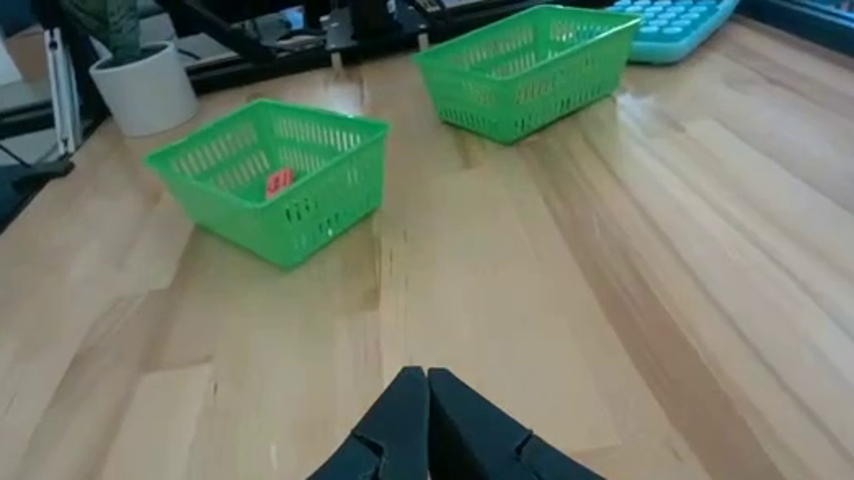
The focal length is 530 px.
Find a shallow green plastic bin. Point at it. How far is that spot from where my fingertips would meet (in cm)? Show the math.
Where the fingertips would meet: pixel (428, 387), depth ~ 10.9 cm
Shallow green plastic bin: pixel (538, 75), depth ~ 37.5 cm
Ahead = object depth - fingertip depth = 37.5 - 10.9 = 26.6 cm
Right of the fingertips ~ 10.4 cm
Down from the fingertips ~ -17.6 cm
Distance = sqrt(ahead**2 + right**2 + down**2) = sqrt(26.6**2 + 10.4**2 + (-17.6)**2) = 33.5 cm
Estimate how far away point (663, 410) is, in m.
0.21
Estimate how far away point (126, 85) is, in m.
0.55
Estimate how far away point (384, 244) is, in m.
0.34
